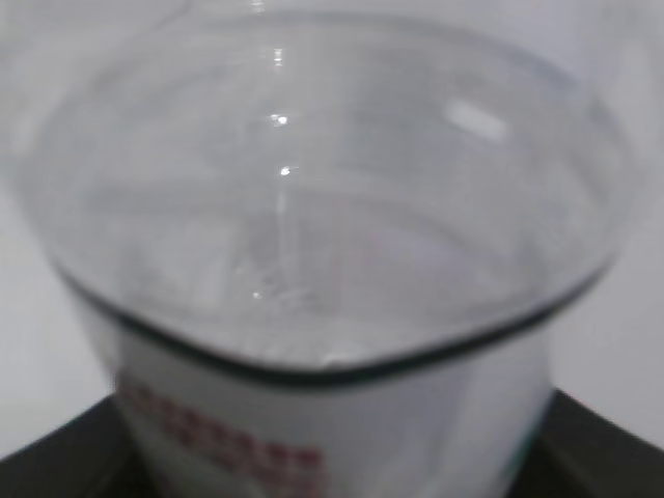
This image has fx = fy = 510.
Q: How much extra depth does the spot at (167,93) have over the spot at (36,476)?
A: approx. 258 millimetres
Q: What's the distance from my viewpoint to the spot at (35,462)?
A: approx. 65 millimetres
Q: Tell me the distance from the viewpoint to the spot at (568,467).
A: approx. 64 millimetres
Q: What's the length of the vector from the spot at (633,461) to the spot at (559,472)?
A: approx. 11 millimetres
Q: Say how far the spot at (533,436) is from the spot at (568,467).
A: approx. 9 millimetres
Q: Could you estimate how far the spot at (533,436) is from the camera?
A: approx. 73 millimetres
